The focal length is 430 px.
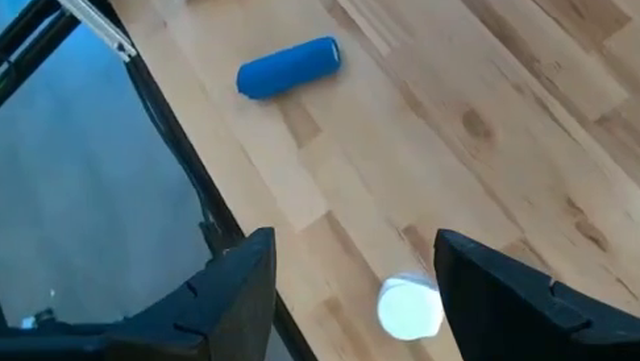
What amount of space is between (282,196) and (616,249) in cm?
30.0

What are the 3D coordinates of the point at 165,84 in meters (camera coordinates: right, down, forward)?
(-0.190, -0.118, 0.518)

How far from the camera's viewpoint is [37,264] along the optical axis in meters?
1.73

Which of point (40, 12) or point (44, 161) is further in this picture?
point (44, 161)

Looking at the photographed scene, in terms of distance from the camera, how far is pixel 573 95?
362mm

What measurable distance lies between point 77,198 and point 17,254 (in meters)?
0.40

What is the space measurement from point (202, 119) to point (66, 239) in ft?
4.96

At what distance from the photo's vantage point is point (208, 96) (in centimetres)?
49.3

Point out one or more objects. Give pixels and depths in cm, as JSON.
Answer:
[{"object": "white pill bottle", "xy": [410, 308], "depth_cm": 31.4}, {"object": "tabletop", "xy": [511, 117], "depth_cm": 37.8}]

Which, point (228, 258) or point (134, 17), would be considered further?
point (134, 17)

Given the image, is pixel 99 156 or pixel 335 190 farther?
pixel 99 156

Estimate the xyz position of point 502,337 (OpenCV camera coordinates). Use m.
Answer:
(0.032, 0.028, 0.075)

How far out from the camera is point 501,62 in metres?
0.39

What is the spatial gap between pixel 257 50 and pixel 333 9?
0.10m

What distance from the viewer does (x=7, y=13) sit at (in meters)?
2.02

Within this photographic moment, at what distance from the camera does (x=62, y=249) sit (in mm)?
1687

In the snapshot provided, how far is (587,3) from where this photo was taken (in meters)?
0.36

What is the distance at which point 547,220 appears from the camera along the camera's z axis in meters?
0.36
